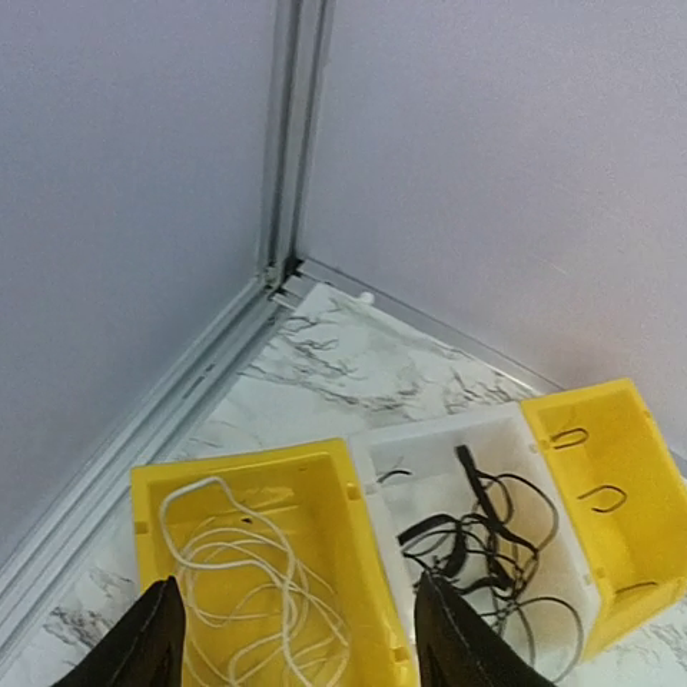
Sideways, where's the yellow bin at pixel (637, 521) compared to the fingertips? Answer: 266 millimeters to the right
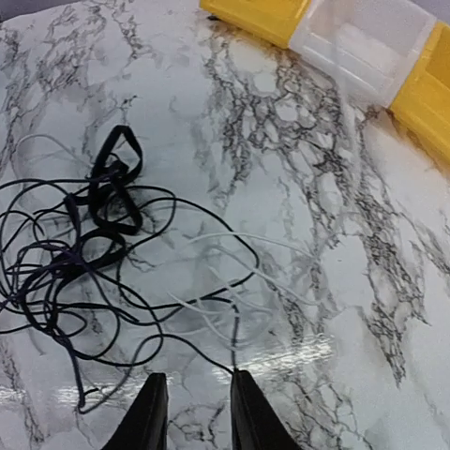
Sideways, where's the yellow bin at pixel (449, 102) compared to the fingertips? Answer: 325 millimeters to the right
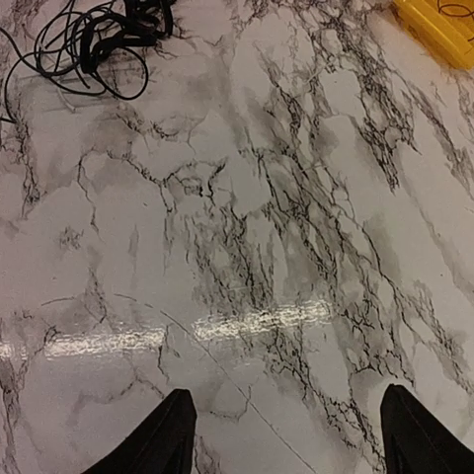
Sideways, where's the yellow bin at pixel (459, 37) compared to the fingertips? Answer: 200 millimeters to the right
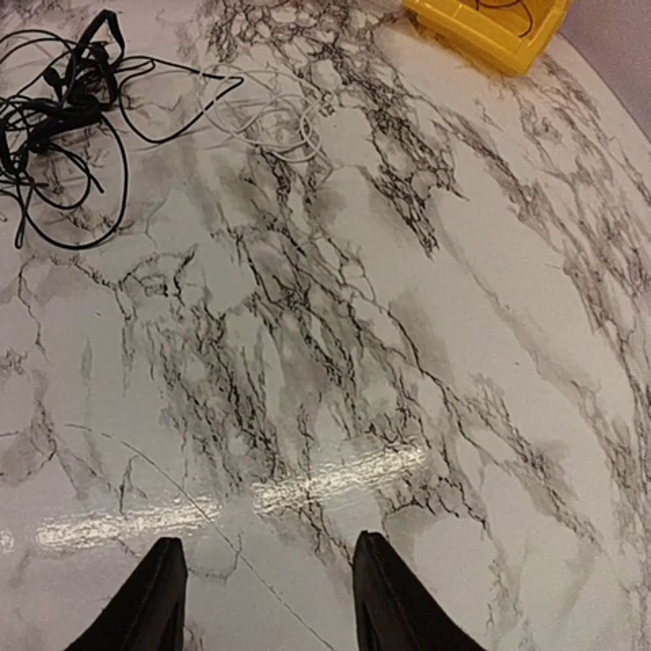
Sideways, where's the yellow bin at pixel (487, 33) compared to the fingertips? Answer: 183 millimeters to the right
